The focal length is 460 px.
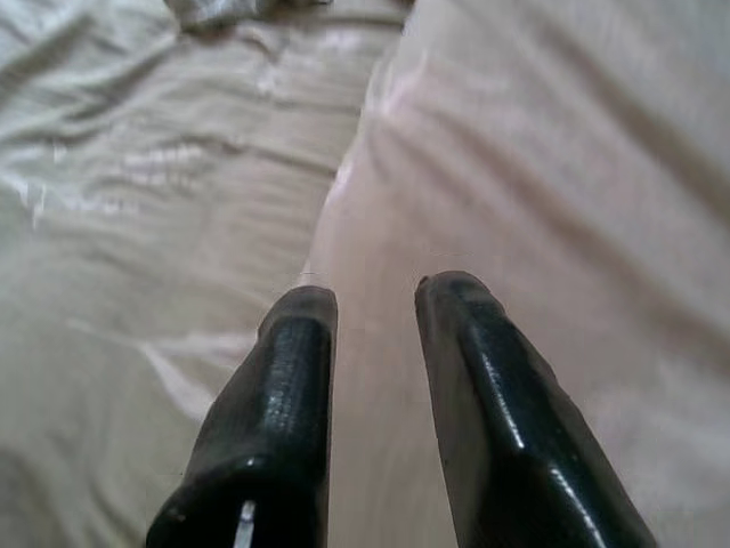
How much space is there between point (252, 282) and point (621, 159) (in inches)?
8.20

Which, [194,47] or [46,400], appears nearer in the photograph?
[46,400]

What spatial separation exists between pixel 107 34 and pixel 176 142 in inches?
6.24

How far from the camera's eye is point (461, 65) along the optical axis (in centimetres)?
22.6

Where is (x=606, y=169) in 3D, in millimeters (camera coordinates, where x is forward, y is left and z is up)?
(188, -102, 43)

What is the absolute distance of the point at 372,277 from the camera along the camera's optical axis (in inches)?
6.96

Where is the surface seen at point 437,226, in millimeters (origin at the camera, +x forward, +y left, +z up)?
(184, -30, 19)

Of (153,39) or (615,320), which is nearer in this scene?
(615,320)

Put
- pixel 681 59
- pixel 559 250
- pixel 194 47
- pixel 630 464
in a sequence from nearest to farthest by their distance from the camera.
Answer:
pixel 630 464, pixel 559 250, pixel 681 59, pixel 194 47

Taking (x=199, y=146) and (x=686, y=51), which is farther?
(x=199, y=146)

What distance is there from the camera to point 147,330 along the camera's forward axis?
26.8 cm

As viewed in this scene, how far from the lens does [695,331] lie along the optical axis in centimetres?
16.0

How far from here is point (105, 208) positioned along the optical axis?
0.320m

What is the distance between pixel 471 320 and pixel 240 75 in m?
0.375

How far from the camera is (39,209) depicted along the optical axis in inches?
12.64

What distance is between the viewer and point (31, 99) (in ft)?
1.226

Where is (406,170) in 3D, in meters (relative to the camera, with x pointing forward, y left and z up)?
(0.200, -0.019, 0.045)

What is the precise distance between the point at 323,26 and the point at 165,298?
0.285 meters

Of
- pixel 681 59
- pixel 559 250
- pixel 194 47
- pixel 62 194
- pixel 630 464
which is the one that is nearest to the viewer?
pixel 630 464

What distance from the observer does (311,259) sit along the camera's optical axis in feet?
0.612

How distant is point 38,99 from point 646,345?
461 mm

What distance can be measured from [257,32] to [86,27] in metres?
0.160

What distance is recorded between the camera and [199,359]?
0.842 ft
